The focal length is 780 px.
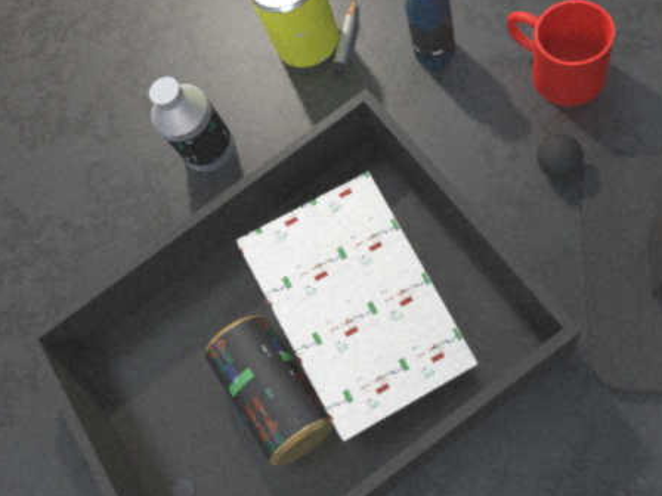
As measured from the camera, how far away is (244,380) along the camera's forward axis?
2.252 ft

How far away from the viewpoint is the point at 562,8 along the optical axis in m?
0.74

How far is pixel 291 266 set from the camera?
66.7 centimetres

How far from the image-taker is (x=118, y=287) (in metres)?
0.75

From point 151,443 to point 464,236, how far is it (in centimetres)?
35.8

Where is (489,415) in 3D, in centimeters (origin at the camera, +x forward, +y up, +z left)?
(69.9, -14.7, -13.9)

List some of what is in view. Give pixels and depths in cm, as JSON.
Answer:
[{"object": "can", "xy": [294, 8], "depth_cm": 76.2}, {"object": "book", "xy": [356, 304], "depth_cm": 66.5}, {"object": "bottle", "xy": [429, 18], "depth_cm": 74.7}, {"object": "marker", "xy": [345, 40], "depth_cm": 84.8}]

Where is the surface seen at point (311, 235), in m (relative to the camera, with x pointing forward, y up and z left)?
(0.672, 0.011, 0.018)

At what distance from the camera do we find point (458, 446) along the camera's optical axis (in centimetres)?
69.6

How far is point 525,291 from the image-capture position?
67.3 centimetres

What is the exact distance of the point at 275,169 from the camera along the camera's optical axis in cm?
74.8

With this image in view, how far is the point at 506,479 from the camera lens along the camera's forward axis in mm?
679

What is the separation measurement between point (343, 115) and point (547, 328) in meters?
0.27
